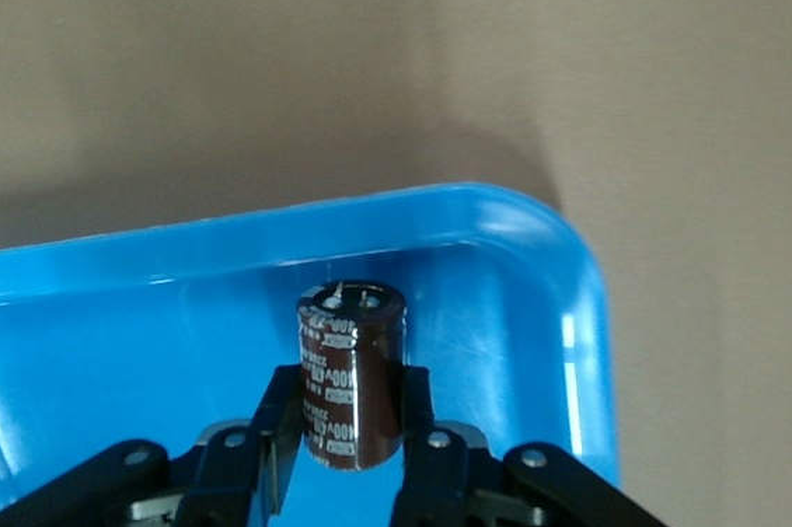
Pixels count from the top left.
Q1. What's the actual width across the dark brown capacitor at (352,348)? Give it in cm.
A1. 2.5 centimetres

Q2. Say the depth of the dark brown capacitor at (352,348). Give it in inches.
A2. 5.3 inches

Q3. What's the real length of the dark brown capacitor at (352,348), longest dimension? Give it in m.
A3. 0.050 metres

